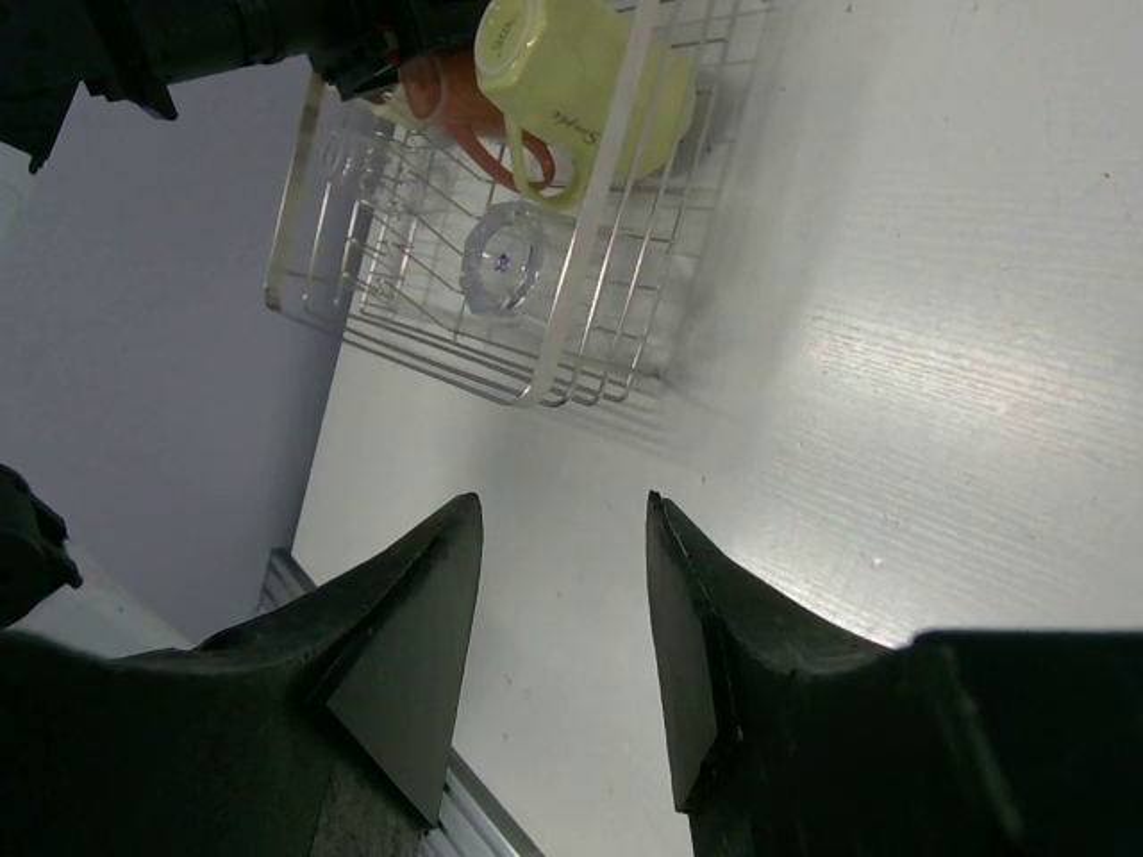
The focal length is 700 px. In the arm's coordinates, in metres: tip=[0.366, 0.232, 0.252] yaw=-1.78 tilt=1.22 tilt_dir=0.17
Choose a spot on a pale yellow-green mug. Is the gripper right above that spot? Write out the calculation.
Pale yellow-green mug: at (549, 54)
Going straight down, the gripper lands at: (952, 538)
Gap right in the image ≈ -0.124 m
Gap up in the image ≈ 0.239 m
Image right, in the arm's axes = (cos(yaw), sin(yaw)) = (cos(-1.78), sin(-1.78)) = (-0.208, -0.978)
Image up, in the arm's axes = (-sin(yaw), cos(yaw)) = (0.978, -0.208)
Move = gap right * image right + gap up * image up = -0.124 * (-0.208, -0.978) + 0.239 * (0.978, -0.208) = (0.260, 0.072) m
Target = tip + move = (0.366, 0.232) + (0.260, 0.072) = (0.626, 0.304) m
Distance to move = sqrt(0.260^2 + 0.072^2) = 0.270 m
Lined up (within 0.02 m)? 0.270 >= 0.02, so no
